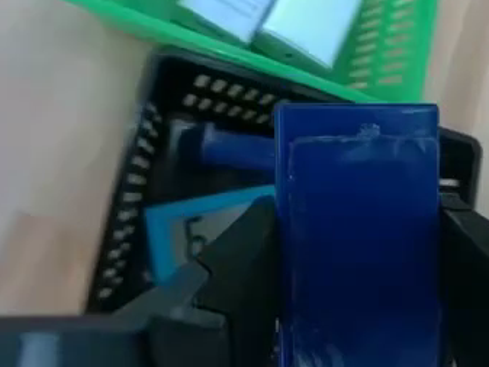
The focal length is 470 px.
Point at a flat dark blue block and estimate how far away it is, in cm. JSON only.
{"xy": [360, 237], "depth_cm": 8.7}
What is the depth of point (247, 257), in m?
0.07
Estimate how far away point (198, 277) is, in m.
0.07
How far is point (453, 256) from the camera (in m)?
0.09
